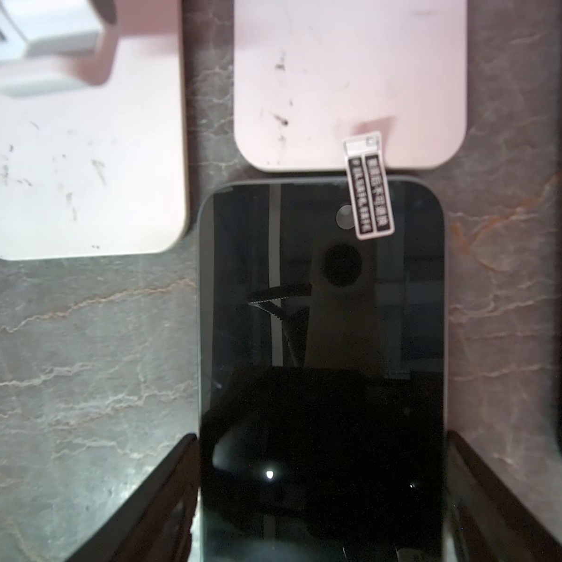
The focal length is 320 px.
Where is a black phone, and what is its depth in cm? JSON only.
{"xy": [321, 307], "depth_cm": 9.0}
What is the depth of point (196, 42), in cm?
10.0
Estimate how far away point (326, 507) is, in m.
0.092
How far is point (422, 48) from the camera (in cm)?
8.9
